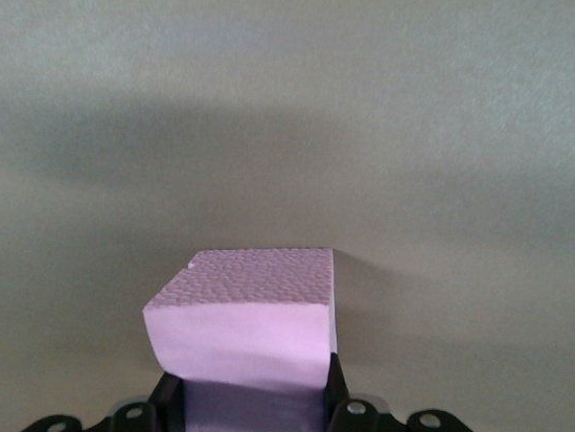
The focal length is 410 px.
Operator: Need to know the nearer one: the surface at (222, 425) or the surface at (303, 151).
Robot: the surface at (222, 425)
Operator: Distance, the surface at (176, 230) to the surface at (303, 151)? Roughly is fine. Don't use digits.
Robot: three inches
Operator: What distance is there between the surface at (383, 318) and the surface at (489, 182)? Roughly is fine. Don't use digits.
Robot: three inches
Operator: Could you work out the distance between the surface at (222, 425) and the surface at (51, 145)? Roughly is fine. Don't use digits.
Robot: five inches
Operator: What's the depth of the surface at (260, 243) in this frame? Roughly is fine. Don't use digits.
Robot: seven inches
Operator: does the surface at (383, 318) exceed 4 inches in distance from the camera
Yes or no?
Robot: yes
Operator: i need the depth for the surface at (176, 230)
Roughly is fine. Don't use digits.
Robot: seven inches
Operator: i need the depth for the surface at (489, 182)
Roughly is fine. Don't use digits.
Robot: six inches
